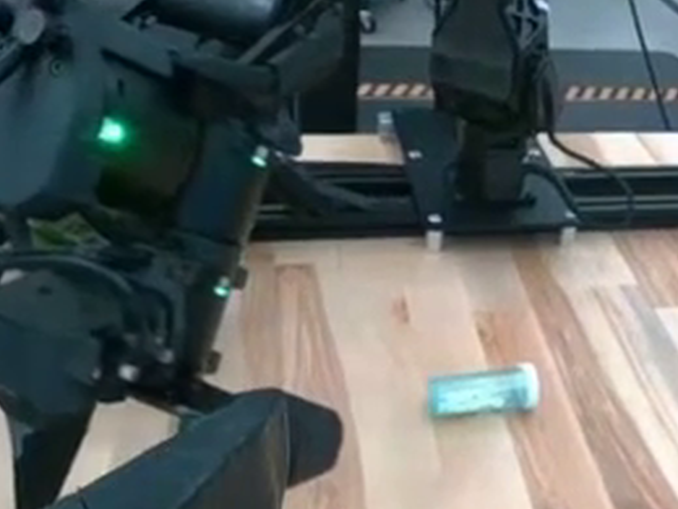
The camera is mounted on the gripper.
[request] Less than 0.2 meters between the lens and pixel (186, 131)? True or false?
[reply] false
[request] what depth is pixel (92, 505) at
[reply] about 0.074 meters
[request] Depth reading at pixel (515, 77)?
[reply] about 0.574 meters
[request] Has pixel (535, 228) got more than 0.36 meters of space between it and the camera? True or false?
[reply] true
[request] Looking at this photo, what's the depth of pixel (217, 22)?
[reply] about 0.352 meters
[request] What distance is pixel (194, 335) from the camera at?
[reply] about 0.366 meters
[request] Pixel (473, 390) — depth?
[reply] about 0.495 meters
